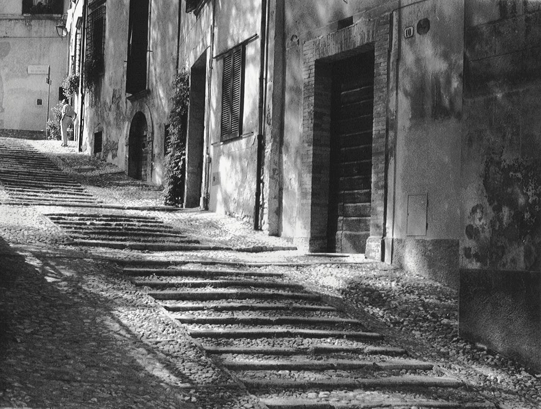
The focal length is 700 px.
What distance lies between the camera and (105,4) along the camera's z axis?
23.2 metres

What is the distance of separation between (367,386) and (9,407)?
262 centimetres

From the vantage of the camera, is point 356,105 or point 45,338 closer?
point 45,338

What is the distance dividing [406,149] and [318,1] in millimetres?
3137

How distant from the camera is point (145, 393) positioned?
4660 mm

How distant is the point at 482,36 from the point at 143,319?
4.06 metres

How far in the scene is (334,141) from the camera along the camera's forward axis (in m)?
10.8

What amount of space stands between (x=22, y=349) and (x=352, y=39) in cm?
675

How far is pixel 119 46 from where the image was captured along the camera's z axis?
2136 cm

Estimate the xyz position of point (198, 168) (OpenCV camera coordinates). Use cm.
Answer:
(-158, -79, 1548)

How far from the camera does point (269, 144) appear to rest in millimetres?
11656

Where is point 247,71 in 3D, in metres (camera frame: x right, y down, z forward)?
(-0.42, -2.44, 12.84)

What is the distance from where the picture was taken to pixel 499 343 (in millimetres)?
6277

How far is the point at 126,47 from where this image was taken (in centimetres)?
2075

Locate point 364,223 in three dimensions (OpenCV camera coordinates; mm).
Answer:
(1346, 272, 10086)

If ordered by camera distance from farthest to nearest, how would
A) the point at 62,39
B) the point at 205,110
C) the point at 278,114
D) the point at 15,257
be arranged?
the point at 62,39
the point at 205,110
the point at 278,114
the point at 15,257

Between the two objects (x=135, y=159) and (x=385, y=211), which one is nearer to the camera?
(x=385, y=211)

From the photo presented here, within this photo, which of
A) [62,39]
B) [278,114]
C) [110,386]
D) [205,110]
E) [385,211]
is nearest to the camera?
[110,386]

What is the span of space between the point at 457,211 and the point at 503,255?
1.94m

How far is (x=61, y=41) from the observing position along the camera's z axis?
109ft

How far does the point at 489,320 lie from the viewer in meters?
6.37

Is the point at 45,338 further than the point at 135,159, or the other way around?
the point at 135,159

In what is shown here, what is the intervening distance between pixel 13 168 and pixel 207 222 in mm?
6603
